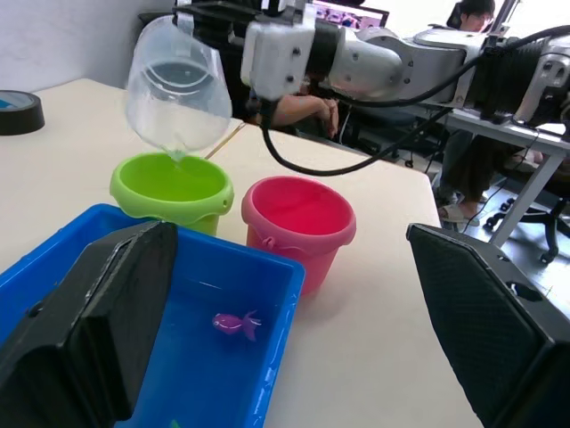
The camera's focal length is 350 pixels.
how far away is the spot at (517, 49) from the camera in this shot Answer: 10.5 inches
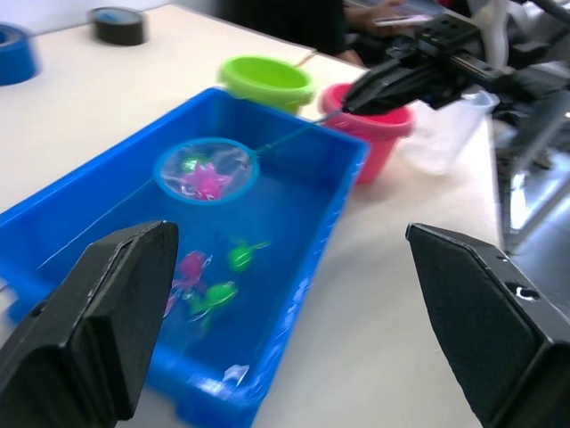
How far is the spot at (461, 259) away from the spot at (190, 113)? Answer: 12.6 inches
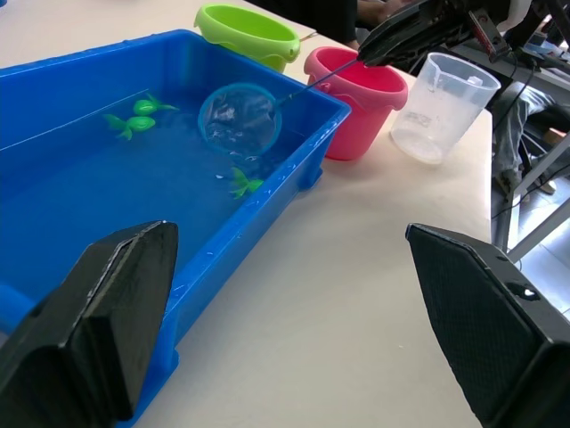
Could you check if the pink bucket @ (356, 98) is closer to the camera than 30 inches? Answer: yes
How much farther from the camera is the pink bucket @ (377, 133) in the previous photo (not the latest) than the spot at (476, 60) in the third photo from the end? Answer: 3.9 inches
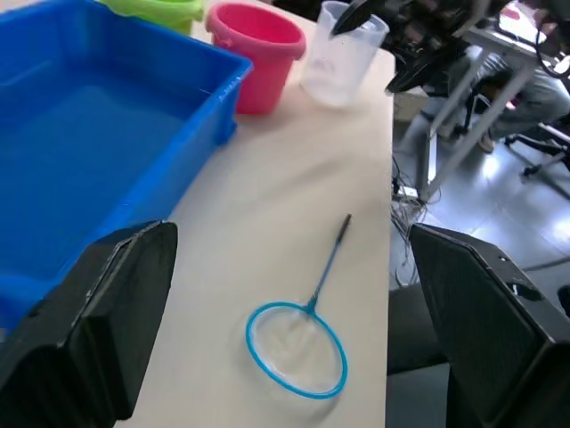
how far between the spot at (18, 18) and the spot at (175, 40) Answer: 4.8 inches
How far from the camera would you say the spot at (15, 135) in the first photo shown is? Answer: 21.9 inches
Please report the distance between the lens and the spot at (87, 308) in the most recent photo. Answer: 2.2 inches
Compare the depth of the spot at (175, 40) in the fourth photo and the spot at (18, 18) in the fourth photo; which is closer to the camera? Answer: the spot at (18, 18) in the fourth photo
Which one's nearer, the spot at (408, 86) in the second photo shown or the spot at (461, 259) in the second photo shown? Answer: the spot at (461, 259) in the second photo shown
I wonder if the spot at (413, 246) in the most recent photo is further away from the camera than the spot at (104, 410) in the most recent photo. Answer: yes
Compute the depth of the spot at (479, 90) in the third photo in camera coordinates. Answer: 14.1 inches
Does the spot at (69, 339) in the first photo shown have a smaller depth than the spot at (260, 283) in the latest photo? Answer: yes
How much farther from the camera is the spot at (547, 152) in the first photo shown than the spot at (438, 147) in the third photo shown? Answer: 24.3 inches
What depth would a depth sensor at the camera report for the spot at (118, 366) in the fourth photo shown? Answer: 2.4 inches
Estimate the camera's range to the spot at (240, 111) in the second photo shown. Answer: 15.1 inches
